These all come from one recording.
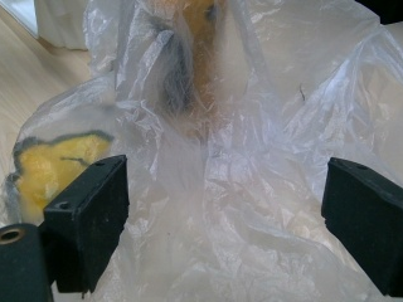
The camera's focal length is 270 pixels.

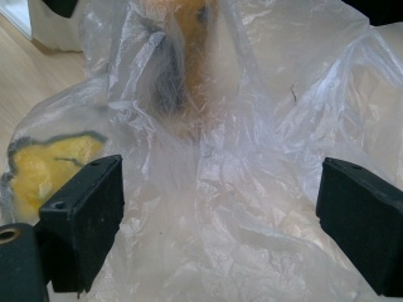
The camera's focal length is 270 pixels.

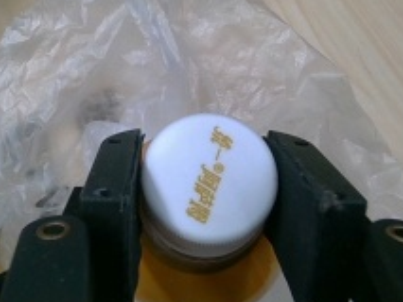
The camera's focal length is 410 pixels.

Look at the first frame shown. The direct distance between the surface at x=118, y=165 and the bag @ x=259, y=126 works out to 18.7 cm.
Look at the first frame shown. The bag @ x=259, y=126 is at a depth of 25.5 cm.
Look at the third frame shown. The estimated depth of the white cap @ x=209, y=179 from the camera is 7.3 cm.
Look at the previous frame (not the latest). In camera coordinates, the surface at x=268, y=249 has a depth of 18.4 cm.
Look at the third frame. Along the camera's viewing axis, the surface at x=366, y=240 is 7.0 cm out.
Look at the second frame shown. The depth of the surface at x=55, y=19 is 33.0 cm.
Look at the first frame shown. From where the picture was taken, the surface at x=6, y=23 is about 44.4 cm away.
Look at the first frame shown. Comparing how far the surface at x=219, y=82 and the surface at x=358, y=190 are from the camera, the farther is the surface at x=219, y=82.
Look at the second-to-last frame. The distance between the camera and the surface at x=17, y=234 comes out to 5.9 cm.
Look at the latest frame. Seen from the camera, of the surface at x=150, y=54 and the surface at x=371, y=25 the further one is the surface at x=371, y=25.
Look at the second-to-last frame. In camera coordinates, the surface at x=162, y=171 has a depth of 22.9 cm.
